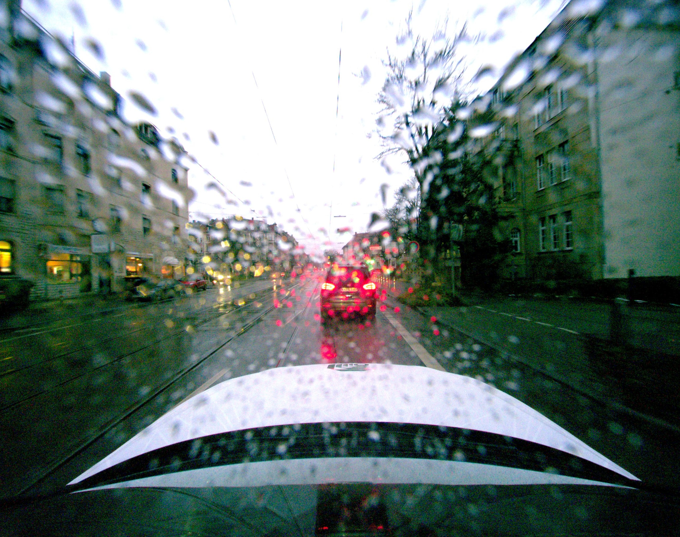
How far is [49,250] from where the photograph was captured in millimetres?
15904

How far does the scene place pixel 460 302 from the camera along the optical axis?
9.89 meters

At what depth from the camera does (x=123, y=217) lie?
74.9ft

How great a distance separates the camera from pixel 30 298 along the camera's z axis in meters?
12.3

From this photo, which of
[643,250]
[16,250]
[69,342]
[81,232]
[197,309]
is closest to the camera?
[69,342]

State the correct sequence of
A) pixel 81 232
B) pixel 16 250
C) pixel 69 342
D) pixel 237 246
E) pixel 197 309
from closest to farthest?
pixel 69 342 → pixel 197 309 → pixel 16 250 → pixel 81 232 → pixel 237 246

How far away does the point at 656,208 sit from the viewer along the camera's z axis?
44.5 ft

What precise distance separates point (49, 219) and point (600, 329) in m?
27.1

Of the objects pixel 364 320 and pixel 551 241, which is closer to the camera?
pixel 364 320

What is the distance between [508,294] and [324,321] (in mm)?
9322

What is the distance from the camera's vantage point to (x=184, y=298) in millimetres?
22341

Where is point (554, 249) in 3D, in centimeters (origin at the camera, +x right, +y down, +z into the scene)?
(1309, -109, 1590)

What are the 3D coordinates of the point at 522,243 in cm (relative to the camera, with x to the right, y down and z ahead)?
(1246, -159, 1782)

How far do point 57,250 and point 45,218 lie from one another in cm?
209

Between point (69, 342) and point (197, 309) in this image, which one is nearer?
point (69, 342)

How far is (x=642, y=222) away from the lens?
13521mm

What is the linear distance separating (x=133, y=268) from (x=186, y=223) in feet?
26.1

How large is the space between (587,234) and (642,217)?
2.87 metres

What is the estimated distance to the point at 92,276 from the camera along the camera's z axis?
63.8ft

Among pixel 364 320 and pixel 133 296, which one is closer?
pixel 364 320

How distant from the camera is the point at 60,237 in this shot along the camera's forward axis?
16.8 m

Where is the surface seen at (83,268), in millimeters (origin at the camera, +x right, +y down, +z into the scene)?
(-19755, 138, 19213)

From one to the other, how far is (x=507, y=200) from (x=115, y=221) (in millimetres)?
31148
